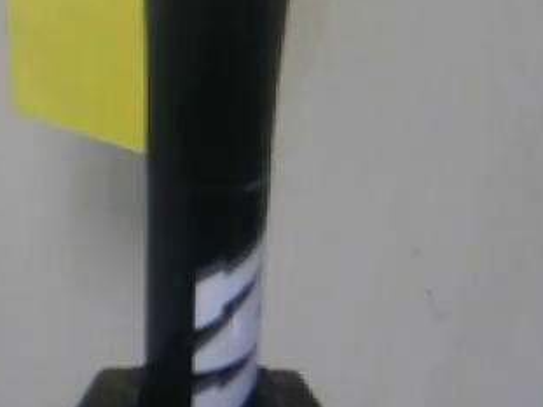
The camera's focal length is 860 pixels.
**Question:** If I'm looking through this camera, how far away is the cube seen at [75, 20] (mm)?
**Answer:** 222

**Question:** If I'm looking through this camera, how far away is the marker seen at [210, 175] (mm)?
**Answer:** 86

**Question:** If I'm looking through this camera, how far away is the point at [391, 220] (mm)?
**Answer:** 299

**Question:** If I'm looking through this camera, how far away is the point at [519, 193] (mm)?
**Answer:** 277

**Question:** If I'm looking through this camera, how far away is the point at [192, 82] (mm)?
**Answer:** 82

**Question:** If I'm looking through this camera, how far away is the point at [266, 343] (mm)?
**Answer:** 354

